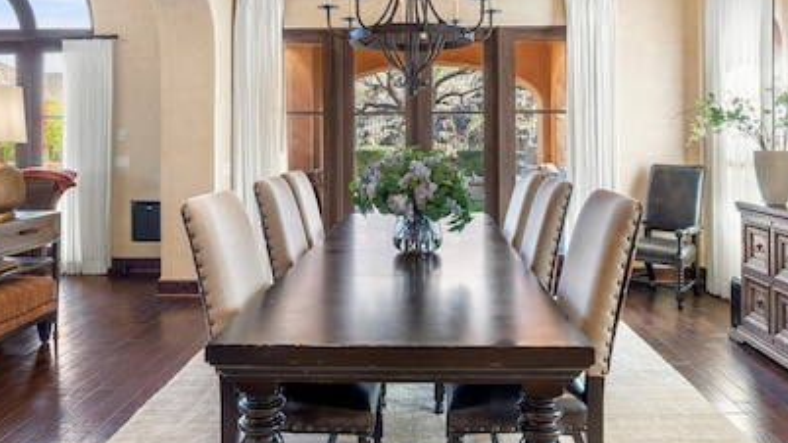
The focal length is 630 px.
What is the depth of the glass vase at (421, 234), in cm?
271.7
